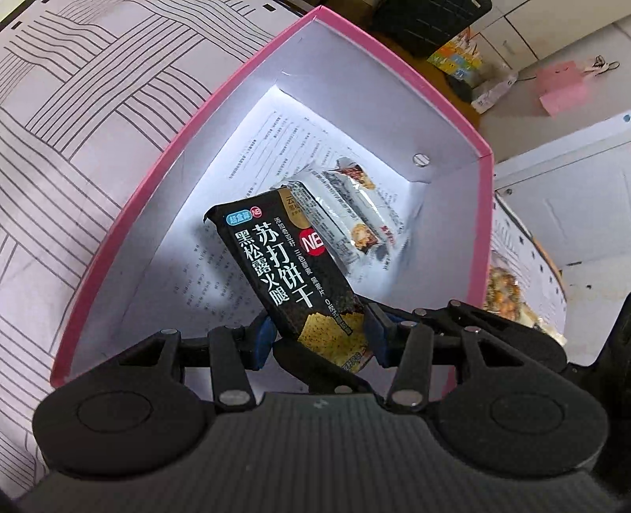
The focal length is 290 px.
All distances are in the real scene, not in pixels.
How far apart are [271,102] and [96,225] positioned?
0.19 m

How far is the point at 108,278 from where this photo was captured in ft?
0.32

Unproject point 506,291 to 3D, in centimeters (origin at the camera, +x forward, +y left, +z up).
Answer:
(31.6, -23.7, -5.9)

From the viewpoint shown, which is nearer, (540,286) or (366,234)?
(366,234)

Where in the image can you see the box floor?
[272,134]

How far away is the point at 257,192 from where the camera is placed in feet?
0.77

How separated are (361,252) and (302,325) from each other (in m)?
0.11

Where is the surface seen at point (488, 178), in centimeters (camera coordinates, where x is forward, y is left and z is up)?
(22.6, -15.0, 5.8)

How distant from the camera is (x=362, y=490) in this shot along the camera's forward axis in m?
0.03

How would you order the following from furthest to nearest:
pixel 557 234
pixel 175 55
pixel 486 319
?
pixel 557 234 → pixel 175 55 → pixel 486 319

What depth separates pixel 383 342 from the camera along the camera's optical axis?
0.380 feet

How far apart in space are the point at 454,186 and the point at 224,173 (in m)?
0.21

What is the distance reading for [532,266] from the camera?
17.90 inches

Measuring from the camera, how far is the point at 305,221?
17.2 cm

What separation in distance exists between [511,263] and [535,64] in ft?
4.89

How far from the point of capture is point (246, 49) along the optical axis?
25.0 cm

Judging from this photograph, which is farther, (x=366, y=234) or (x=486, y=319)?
(x=366, y=234)

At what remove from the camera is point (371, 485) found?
0.04 meters
